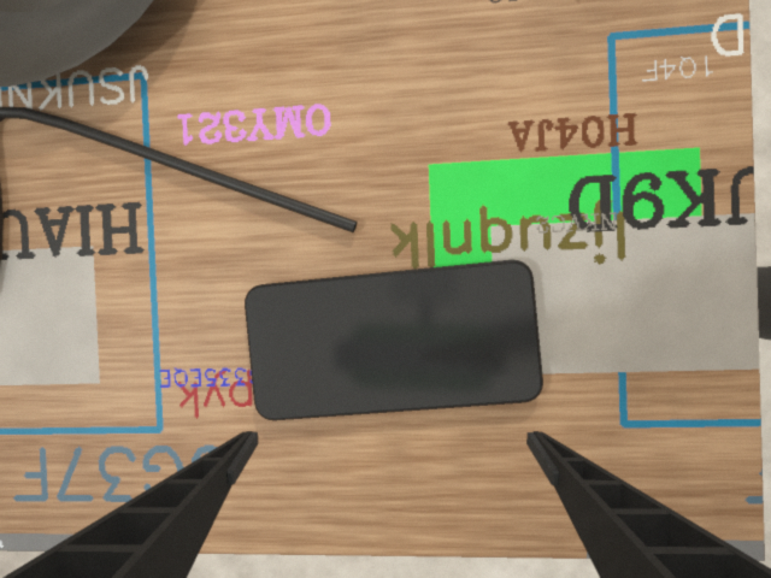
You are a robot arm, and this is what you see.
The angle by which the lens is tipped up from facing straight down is 5 deg.
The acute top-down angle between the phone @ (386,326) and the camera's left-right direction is 6 deg.
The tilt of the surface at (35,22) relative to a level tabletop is 20 deg.
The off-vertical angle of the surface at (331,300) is 90 deg.
